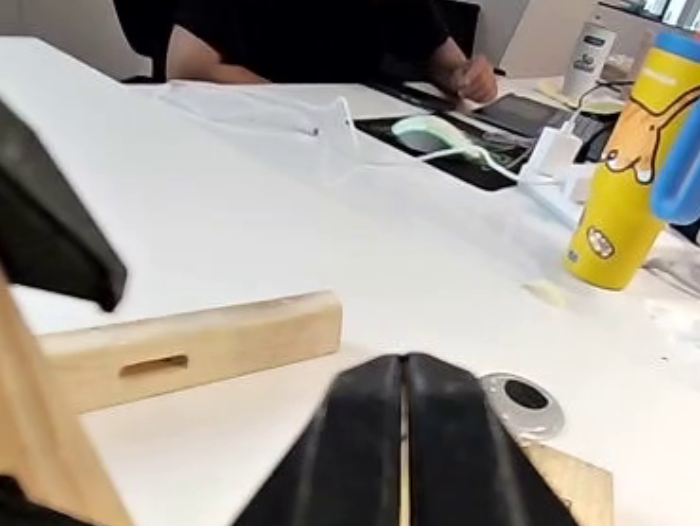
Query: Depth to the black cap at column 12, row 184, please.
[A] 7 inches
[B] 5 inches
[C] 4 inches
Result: C
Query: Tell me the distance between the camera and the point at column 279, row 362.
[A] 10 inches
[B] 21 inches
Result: A
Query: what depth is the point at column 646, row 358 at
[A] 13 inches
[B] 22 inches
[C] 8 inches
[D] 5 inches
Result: A
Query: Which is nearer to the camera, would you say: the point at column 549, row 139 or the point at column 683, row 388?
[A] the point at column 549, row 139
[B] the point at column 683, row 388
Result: B
